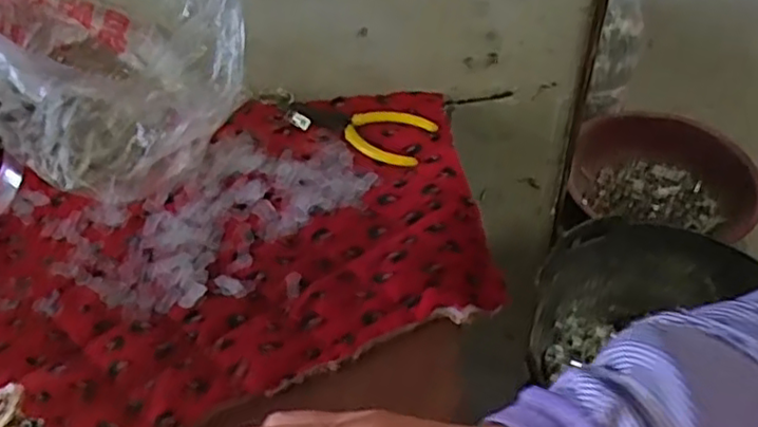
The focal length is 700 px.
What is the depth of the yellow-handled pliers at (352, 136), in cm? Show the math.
Opposite edges: (291, 103), (436, 132)
True span across the view ≈ 11.1 cm
Apparent span = √((436 − 291)² + (132 − 103)²) = 148 px
Depth = focal length × true span / apparent span = 700 × 11.1 / 148 = 52.5 cm
